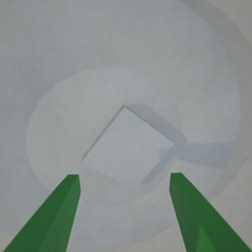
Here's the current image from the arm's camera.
Along the viewing direction, how far away is the tile seen at [127, 148]? Give it in meters. A rough figure will do. -> 0.16 m
Along the viewing direction, how far away is the point at [34, 52]? Give it in meters. A rough figure will do. -> 0.12 m
Along the viewing direction, how far away is the point at [3, 151]? Give it in meters. A rough figure will do. -> 0.14 m
Along the viewing direction, how far away is the point at [210, 20]? Give it in meters. A rough figure will do. -> 0.15 m
Along the viewing direction, how far away is the point at [79, 36]? Give it in meters. A rough figure will do. -> 0.12 m
